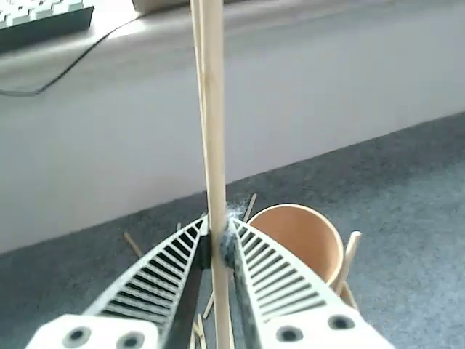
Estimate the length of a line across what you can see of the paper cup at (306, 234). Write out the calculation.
Actual size ≈ 6.5 cm
Edge pixels: (269, 207), (342, 262)
Size in the image = √((342 − 269)² + (262 − 207)²) = 91 px
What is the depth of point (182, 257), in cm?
11.1
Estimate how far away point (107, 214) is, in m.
0.497
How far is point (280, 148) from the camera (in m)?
0.518
